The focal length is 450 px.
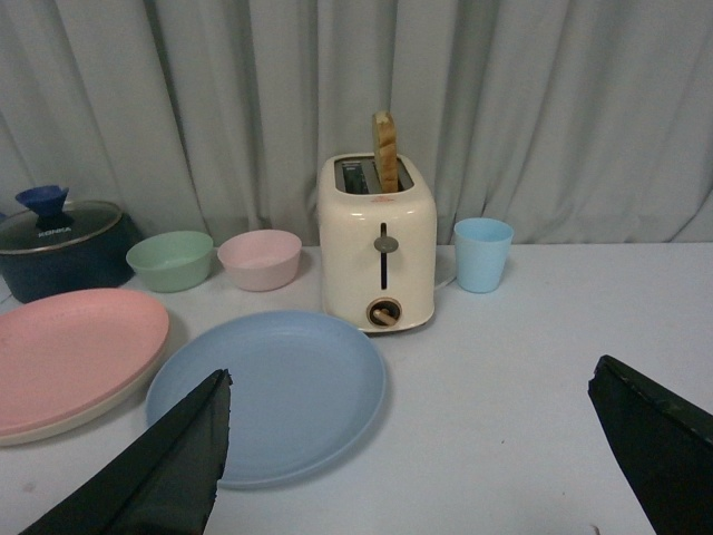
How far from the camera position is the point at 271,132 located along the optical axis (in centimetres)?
60.3

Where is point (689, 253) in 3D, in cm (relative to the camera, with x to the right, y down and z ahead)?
(51.8, -3.0, 68.5)

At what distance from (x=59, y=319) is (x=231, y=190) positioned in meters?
0.285

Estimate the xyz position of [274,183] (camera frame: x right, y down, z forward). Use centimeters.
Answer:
(-12.0, -13.1, 64.9)

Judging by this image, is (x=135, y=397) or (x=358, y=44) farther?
(x=358, y=44)

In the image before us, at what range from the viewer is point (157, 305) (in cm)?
53.7

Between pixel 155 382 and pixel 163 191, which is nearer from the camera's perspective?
pixel 155 382

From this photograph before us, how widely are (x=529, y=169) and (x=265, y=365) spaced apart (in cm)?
45.8

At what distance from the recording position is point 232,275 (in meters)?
0.612

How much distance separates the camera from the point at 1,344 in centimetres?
50.6

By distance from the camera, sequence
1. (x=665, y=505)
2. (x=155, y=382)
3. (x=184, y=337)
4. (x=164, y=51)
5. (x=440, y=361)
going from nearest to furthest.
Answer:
(x=665, y=505) → (x=155, y=382) → (x=440, y=361) → (x=184, y=337) → (x=164, y=51)

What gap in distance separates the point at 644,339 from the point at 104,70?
2.430 feet

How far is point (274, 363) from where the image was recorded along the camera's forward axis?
1.593 ft

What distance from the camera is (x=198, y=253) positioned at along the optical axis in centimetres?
67.7

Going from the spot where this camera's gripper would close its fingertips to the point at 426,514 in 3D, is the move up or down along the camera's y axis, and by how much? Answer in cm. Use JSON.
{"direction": "down", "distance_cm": 16.4}

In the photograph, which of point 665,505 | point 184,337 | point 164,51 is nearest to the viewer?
point 665,505

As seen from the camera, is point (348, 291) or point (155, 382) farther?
point (348, 291)

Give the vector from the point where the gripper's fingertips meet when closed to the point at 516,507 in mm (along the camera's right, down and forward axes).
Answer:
(117, 161, 244)

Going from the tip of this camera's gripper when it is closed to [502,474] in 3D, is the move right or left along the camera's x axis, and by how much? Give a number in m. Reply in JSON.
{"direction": "right", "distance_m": 0.115}

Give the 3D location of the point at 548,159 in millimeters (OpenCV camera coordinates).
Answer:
(274, -161, 631)

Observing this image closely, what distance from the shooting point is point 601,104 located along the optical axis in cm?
59.0

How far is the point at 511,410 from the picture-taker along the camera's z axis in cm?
42.8

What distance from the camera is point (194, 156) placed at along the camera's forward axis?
0.643 meters

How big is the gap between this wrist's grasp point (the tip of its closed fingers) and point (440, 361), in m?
0.404

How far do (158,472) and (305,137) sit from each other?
58.7 centimetres

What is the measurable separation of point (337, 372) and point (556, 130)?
44.4cm

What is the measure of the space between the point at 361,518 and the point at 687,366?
15.39 inches
